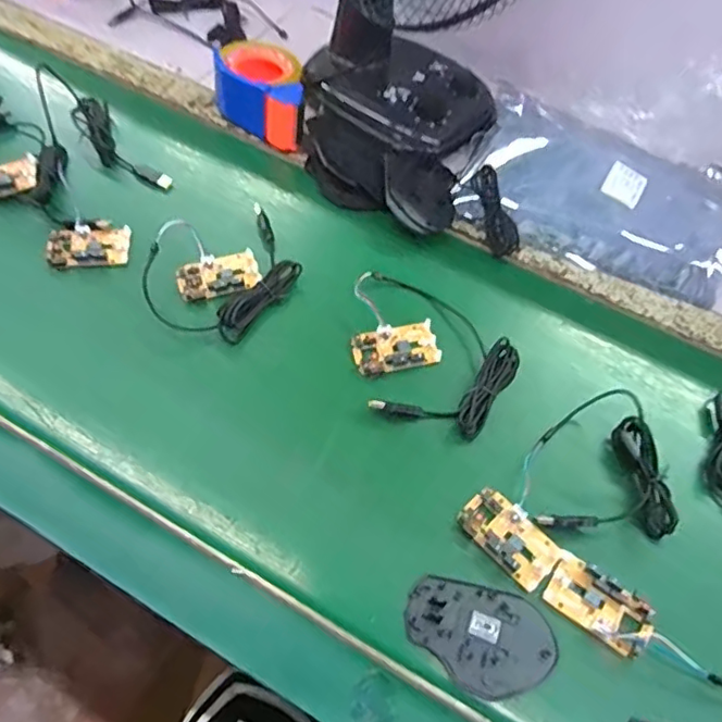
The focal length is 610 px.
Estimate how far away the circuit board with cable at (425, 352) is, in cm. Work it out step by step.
Edge pixels: (354, 286), (518, 370)
Real size ≈ 16.9 cm
Apparent size = √((518 - 354)² + (370 - 286)²) = 184 px
Depth = focal length · real size / apparent size = 610 · 16.9 / 184 = 56.0 cm
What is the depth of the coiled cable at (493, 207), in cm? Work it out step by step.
Edge pixels: (485, 165), (507, 257)
Real size ≈ 10.0 cm
Apparent size = √((507 - 485)² + (257 - 165)²) = 95 px
Depth = focal length · real size / apparent size = 610 · 10.0 / 95 = 64.2 cm
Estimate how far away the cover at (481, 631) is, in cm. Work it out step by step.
Edge pixels: (421, 577), (537, 685)
Real size ≈ 11.4 cm
Apparent size = √((537 - 421)² + (685 - 577)²) = 158 px
Depth = focal length · real size / apparent size = 610 · 11.4 / 158 = 44.0 cm
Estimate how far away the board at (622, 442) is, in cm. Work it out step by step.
Edge pixels: (489, 554), (664, 482)
Real size ≈ 15.0 cm
Apparent size = √((664 - 489)² + (554 - 482)²) = 189 px
Depth = focal length · real size / apparent size = 610 · 15.0 / 189 = 48.4 cm
